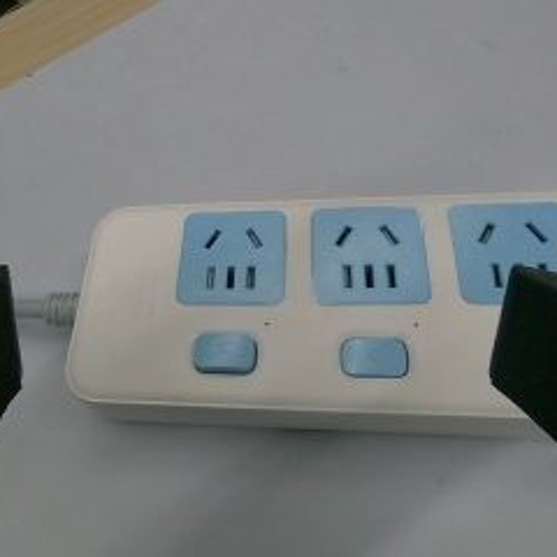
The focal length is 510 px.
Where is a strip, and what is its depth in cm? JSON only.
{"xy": [353, 307], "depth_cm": 14.7}
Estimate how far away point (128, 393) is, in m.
0.147
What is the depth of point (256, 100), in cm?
23.2
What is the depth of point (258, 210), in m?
0.169
